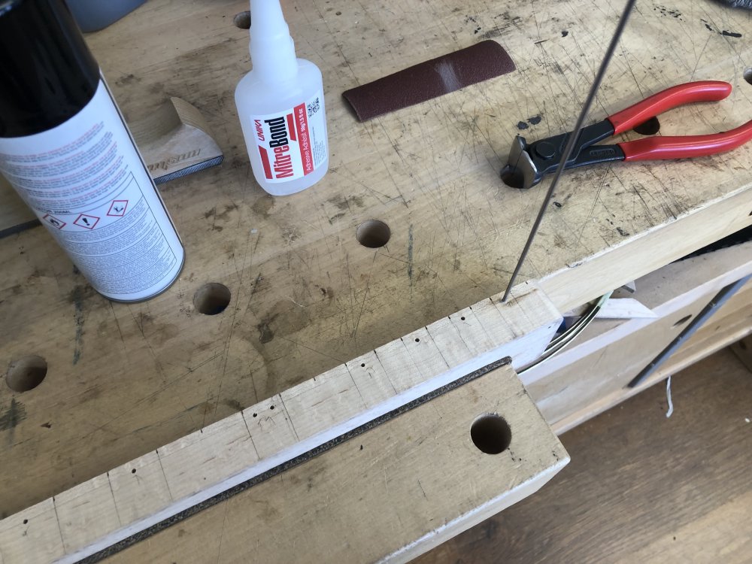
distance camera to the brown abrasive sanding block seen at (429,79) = 46.2 cm
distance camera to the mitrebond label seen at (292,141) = 39.0 cm
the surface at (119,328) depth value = 38.4 cm
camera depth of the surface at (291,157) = 39.9 cm
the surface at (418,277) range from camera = 39.7 cm
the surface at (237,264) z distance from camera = 40.2 cm
